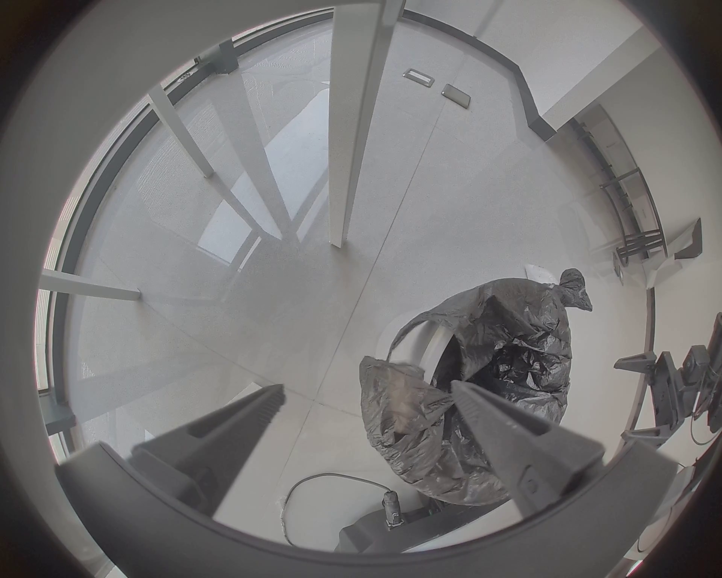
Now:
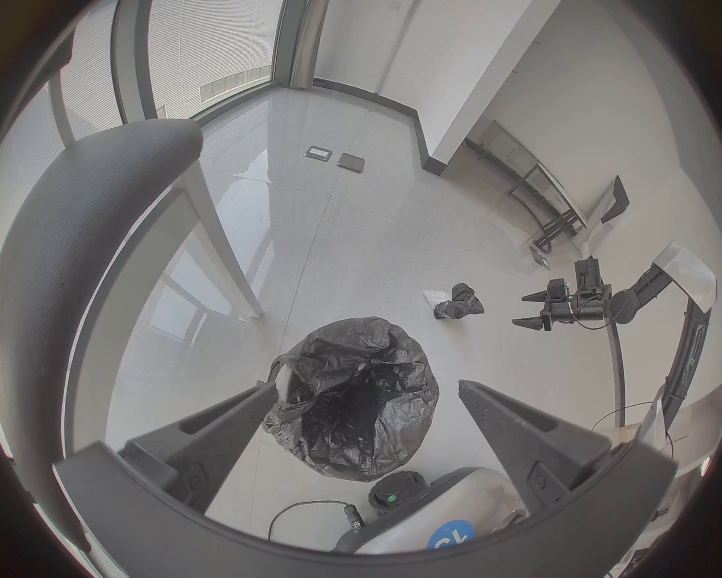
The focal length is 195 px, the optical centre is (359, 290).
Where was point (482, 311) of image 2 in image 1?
[590, 308]
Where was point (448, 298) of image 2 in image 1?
[554, 281]
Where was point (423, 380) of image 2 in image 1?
[562, 379]
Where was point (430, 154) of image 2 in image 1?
[540, 114]
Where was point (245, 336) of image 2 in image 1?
[319, 268]
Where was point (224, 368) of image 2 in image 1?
[284, 306]
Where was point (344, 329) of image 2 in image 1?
[515, 291]
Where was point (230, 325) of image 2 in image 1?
[300, 252]
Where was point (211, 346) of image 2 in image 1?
[271, 274]
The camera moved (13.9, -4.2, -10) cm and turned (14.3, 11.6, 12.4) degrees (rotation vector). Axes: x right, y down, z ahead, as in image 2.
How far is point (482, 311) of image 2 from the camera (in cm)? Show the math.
In image 1: (590, 308)
Lens distortion: too large to triangulate
Depth ≈ 47.3 cm
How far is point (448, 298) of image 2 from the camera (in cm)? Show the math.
In image 1: (554, 281)
Lens distortion: too large to triangulate
Depth ≈ 58.0 cm
